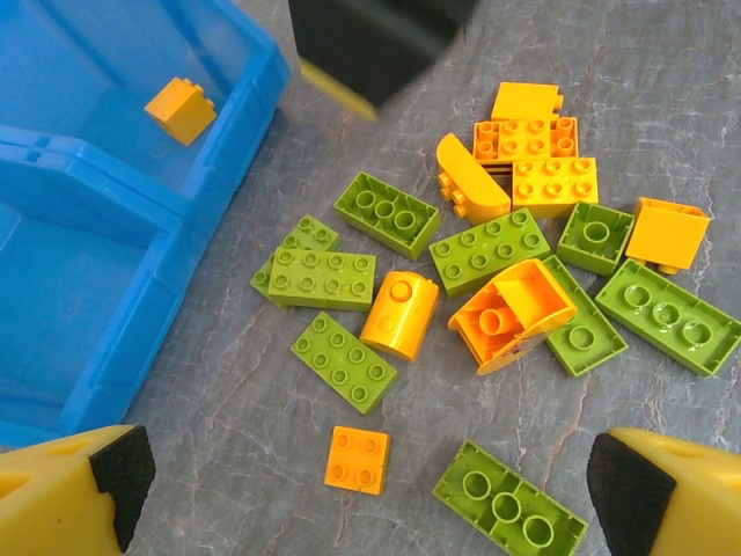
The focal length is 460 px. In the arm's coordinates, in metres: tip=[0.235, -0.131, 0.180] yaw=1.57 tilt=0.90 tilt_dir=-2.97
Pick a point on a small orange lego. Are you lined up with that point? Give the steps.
Small orange lego: pixel (358, 460)
Spot straight below the gripper: (440, 469)
Gap right in the image ~ -0.046 m
Gap up in the image ~ 0.006 m
Image right, in the arm's axes = (cos(yaw), sin(yaw)) = (cos(1.57), sin(1.57)) = (0.001, 1.000)
Image up, in the arm's axes = (-sin(yaw), cos(yaw)) = (-1.000, 0.001)
Move = gap right * image right + gap up * image up = -0.046 * (0.001, 1.000) + 0.006 * (-1.000, 0.001) = (-0.006, -0.046) m
Target = tip + move = (0.235, -0.131) + (-0.006, -0.046) = (0.229, -0.177) m
Length of the move = sqrt((-0.006)**2 + (-0.046)**2) = 0.046 m
Lined up (within 0.02 m)? 0.046 >= 0.02, so no
